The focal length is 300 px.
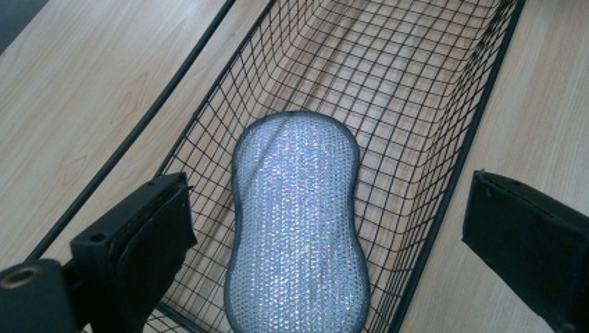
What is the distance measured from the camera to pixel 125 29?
0.33m

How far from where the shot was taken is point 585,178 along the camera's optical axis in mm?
208

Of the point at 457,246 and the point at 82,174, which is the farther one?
the point at 82,174

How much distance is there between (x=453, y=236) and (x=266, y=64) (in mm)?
209

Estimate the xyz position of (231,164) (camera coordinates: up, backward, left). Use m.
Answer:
(0.002, -0.238, 0.050)

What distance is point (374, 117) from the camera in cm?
24.6

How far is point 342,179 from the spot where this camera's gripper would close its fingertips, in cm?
10.8

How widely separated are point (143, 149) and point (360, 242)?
8.08 inches

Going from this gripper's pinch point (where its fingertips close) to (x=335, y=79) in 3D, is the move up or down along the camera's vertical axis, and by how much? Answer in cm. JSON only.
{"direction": "up", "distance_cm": 8.3}

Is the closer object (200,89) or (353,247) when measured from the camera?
(353,247)

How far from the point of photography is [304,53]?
0.28m

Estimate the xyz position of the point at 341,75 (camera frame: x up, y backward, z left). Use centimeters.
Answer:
(8.0, -26.4, -4.0)

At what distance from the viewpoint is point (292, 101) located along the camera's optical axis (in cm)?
26.2

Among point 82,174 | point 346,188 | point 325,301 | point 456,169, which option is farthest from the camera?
point 82,174

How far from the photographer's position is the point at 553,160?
215mm

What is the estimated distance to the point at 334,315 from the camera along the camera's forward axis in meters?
0.19

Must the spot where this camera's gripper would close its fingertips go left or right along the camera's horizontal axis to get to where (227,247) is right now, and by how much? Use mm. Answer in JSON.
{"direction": "left", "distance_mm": 61}

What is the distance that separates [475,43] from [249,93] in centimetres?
19.9

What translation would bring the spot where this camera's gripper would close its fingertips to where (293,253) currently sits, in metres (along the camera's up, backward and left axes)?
(-0.050, -0.088, 0.010)

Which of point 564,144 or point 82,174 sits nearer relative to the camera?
point 564,144

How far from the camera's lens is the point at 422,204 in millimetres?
216

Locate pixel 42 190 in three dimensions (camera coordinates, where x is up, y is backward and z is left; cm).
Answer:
(-2.2, -27.7, 23.4)

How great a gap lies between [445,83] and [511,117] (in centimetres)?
5.5

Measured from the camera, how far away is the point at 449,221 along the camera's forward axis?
0.21m

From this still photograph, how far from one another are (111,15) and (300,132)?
0.28 m

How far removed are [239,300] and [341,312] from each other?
67mm

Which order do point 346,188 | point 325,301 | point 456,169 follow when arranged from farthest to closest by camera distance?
1. point 346,188
2. point 325,301
3. point 456,169
